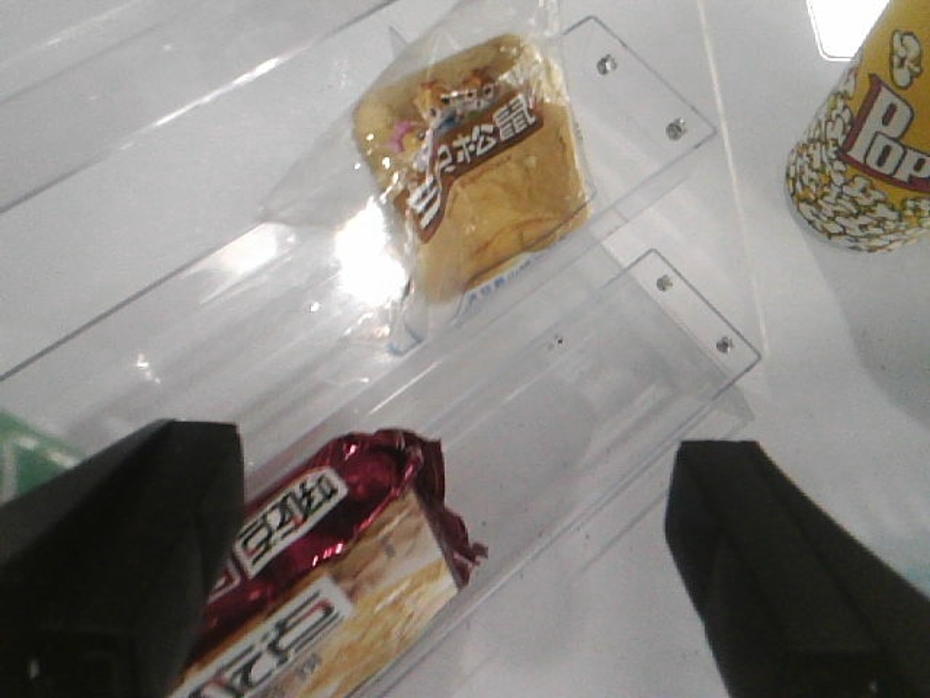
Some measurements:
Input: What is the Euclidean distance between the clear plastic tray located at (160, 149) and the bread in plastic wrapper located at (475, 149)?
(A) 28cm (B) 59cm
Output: A
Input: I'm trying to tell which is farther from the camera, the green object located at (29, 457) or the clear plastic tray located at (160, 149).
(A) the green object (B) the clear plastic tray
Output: B
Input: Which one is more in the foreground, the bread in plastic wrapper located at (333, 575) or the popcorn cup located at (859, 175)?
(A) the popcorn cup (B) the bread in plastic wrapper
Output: B
